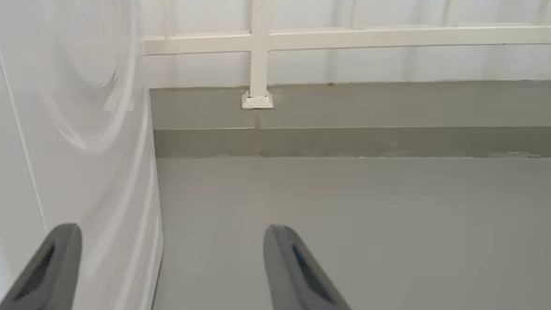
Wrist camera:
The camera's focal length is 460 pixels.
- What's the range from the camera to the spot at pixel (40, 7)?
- 26.3 centimetres
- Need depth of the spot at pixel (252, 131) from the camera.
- 109.0 centimetres
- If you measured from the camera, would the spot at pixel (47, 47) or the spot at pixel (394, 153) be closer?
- the spot at pixel (47, 47)
